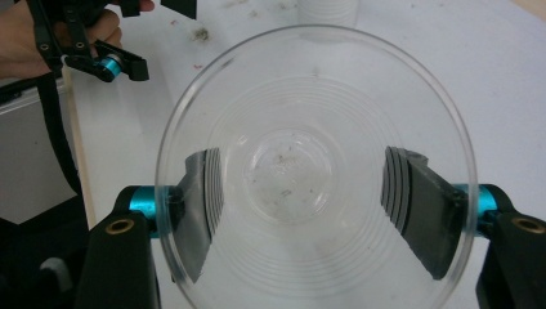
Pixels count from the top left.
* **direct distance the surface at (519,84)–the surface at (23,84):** 172.0 centimeters
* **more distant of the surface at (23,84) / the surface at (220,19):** the surface at (23,84)
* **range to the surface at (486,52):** 29.3 centimeters
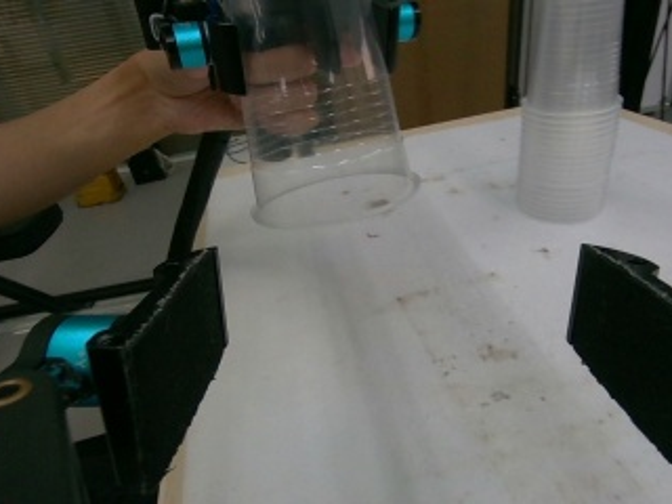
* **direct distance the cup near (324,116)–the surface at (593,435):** 18.8 centimeters
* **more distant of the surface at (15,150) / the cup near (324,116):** the surface at (15,150)
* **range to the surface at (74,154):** 33.6 centimeters
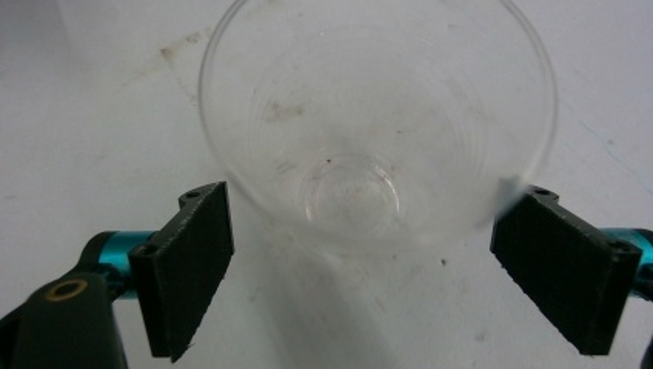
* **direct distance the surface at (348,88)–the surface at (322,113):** 2.0 centimeters
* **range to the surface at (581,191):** 15.6 centimeters
